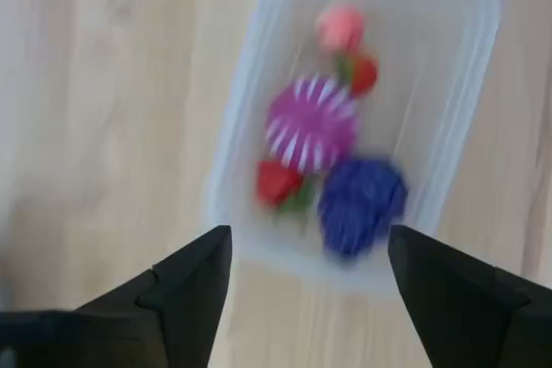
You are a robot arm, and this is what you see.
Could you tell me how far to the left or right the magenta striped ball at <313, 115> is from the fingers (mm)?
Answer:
right 6
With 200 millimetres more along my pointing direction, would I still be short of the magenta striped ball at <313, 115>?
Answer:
No
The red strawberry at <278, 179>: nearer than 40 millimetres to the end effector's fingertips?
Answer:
No
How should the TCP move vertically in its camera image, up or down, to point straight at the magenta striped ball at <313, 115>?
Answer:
up
